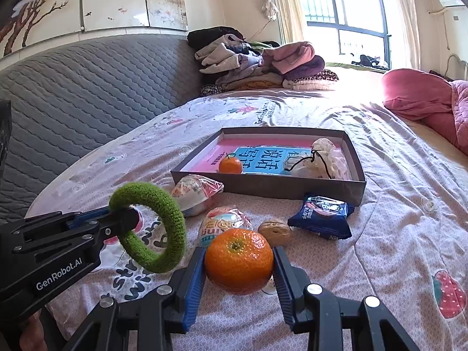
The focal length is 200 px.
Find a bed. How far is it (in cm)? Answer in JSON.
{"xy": [404, 249], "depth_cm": 16.0}
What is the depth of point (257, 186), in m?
0.277
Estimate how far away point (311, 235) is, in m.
0.207
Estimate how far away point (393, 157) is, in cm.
32.9
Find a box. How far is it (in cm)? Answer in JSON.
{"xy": [274, 190], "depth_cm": 27.1}
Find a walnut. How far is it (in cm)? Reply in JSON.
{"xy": [275, 233], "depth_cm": 19.2}
